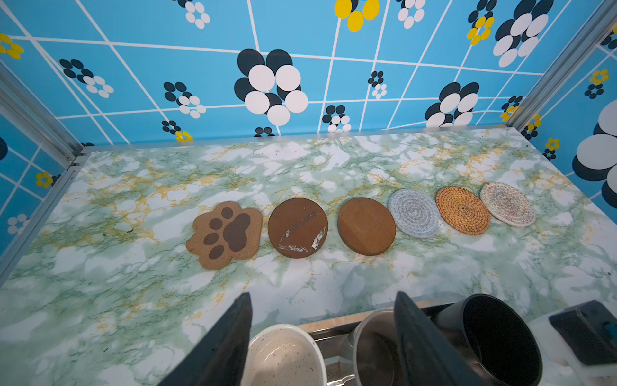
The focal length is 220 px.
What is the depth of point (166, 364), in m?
0.28
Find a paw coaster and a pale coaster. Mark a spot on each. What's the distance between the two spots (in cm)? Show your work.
Paw coaster: pixel (228, 228), depth: about 38.4 cm
Pale coaster: pixel (412, 206), depth: about 44.0 cm
Difference in the image plane: about 35.2 cm
Depth difference = 44.0 - 38.4 = 5.6 cm
Distance = sqrt(difference in the image plane^2 + depth difference^2) = sqrt(35.2^2 + 5.6^2) = 35.6 cm
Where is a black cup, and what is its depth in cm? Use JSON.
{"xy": [483, 327], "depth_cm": 29.4}
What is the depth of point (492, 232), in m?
0.42
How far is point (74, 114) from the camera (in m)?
0.46
